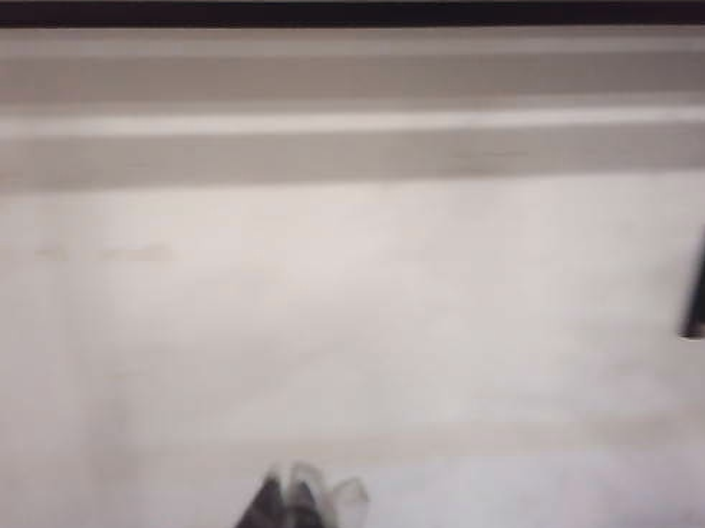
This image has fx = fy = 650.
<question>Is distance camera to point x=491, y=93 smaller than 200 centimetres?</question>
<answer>yes</answer>
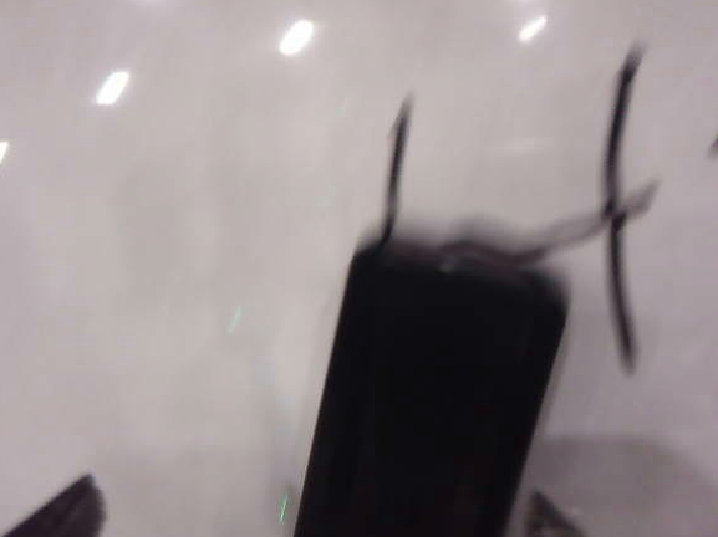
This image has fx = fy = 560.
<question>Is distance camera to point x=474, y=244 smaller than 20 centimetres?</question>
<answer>yes</answer>
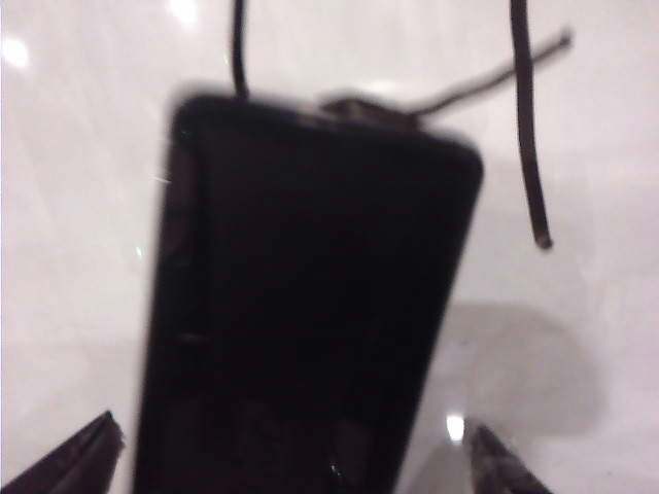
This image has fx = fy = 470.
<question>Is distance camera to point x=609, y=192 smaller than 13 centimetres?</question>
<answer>yes</answer>
